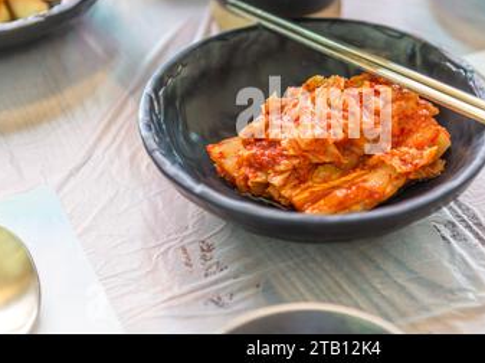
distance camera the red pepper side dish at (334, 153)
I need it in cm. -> 38.7 centimeters
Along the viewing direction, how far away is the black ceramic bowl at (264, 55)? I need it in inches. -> 17.7 inches
